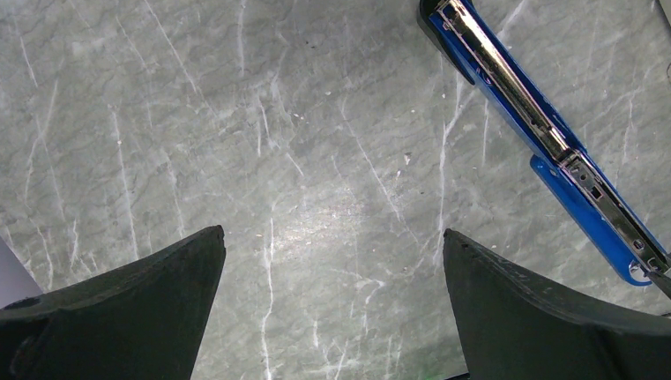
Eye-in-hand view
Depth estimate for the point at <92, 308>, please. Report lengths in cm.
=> 7.5 centimetres
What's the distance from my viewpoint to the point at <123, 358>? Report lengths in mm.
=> 84 millimetres
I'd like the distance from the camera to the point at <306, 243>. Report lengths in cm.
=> 29.7 centimetres
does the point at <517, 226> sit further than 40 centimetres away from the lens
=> Nope
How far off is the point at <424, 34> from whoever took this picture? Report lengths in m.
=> 0.246 metres
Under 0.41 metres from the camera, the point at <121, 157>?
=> Yep
